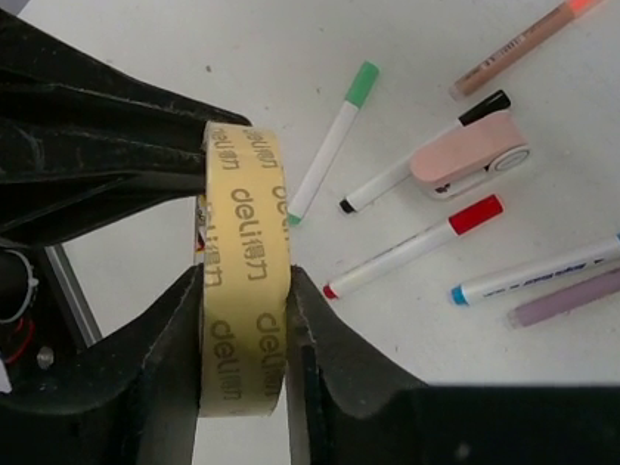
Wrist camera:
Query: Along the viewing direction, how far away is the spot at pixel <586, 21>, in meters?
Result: approx. 0.345 m
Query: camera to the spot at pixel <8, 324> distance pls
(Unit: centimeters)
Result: approx. 50.8 cm
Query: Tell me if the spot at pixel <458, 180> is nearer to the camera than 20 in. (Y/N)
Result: Y
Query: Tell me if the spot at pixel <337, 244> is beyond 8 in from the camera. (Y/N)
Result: Y
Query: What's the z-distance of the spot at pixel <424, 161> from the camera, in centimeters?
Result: approx. 33.4 cm
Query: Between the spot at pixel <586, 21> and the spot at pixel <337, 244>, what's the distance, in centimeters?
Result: approx. 20.2 cm
